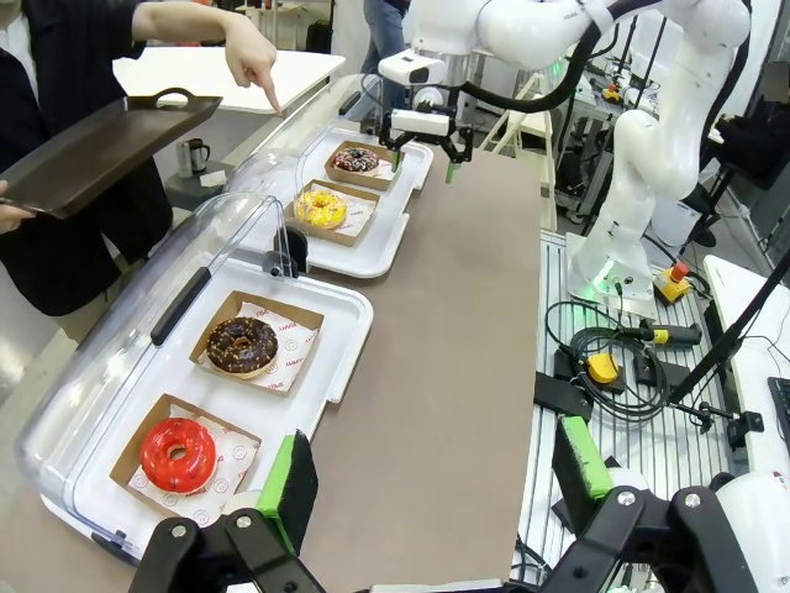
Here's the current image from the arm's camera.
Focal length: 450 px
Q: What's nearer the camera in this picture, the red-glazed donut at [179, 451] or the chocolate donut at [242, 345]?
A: red-glazed donut
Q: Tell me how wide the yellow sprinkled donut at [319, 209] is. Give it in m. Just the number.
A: 0.089
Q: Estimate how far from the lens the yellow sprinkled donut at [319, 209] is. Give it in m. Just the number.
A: 0.757
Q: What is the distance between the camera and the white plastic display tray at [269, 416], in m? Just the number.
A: 0.519
